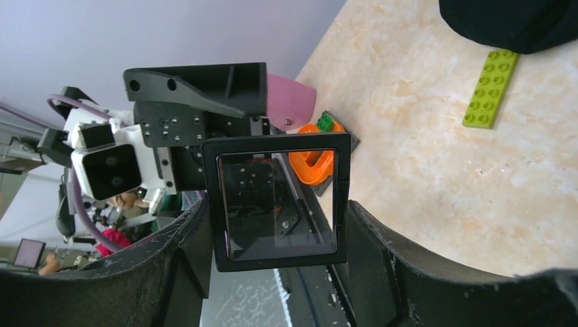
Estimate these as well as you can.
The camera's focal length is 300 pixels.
Q1. From the fingertips, how far forward (along the gripper axis) is the black cloth garment @ (526, 26)?
A1. 22.7 cm

Q2. Measure the sideways offset of the black cloth garment @ (526, 26) from the jaws.
A2. right 25.3 cm

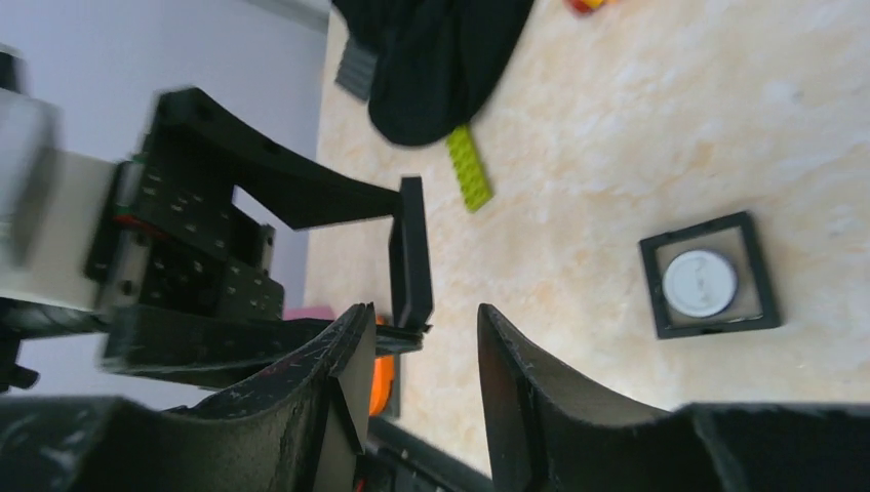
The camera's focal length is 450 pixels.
Q3. From the fingertips, how far forward (along the gripper axis) is the black cloth garment @ (442, 41)?
A3. 40.1 cm

Q4. Measure the sideways offset of the black cloth garment @ (442, 41) from the jaws.
A4. right 1.3 cm

